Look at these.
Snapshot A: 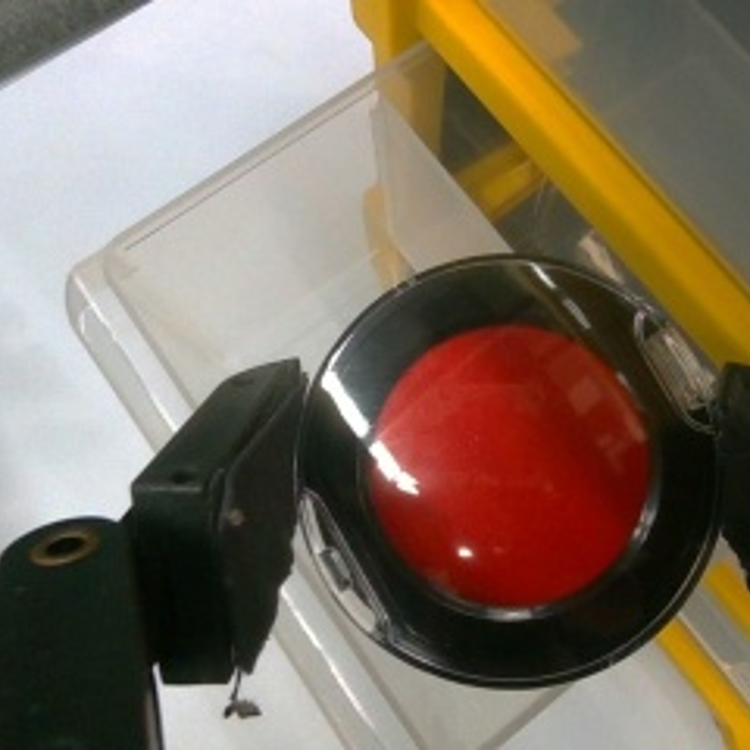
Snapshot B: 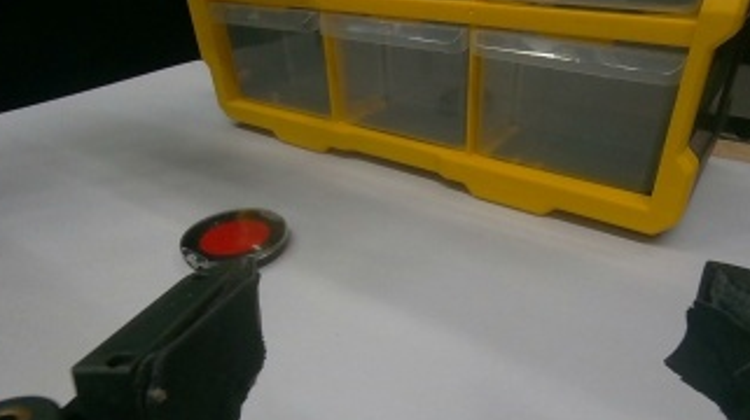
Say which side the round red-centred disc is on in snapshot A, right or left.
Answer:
right
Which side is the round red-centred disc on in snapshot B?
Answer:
left
